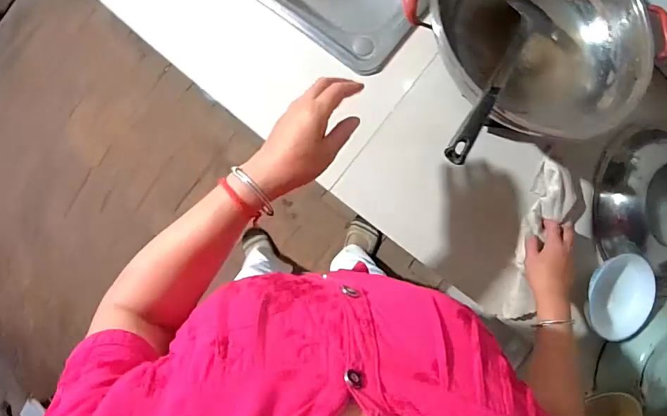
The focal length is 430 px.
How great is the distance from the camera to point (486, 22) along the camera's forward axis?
567mm

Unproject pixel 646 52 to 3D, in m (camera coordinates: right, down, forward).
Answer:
(0.441, -0.202, 0.459)

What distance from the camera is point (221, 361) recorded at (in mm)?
263

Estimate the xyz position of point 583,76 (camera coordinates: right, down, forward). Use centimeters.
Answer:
(38.4, -18.9, 55.9)

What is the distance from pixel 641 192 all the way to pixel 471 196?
13.64 inches

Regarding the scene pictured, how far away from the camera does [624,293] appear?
0.62 m

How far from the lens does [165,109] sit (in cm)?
139.2

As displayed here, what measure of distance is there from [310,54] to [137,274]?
1.610 ft

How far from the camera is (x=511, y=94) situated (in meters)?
0.60

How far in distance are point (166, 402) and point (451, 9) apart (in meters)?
0.61

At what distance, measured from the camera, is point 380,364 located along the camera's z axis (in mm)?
280

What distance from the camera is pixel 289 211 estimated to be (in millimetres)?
1432

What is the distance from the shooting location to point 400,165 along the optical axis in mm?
677

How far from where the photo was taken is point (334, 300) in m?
0.33

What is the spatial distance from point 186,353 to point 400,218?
1.496ft

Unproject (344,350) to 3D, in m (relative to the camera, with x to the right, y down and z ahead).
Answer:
(0.007, 0.098, 0.285)
